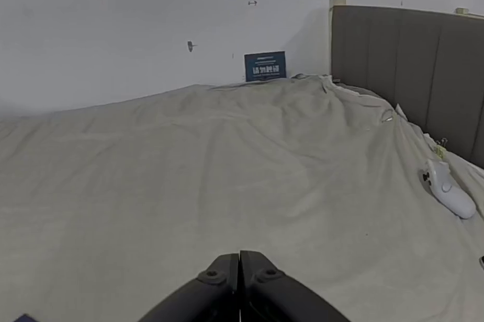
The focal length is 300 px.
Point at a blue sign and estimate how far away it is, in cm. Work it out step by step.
Position in the image: (260, 66)
Edge pixels: (245, 68), (285, 64)
Size in pixels = sqrt((285 - 245)^2 + (68 - 64)^2) = 40 px
Physical size ≈ 17.7 cm
Distance from the camera = focal length * physical size / size in pixels = 300 * 17.7 / 40 = 132.8 cm
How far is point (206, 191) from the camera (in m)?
0.536
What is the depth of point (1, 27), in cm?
98.3
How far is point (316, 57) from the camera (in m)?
1.269
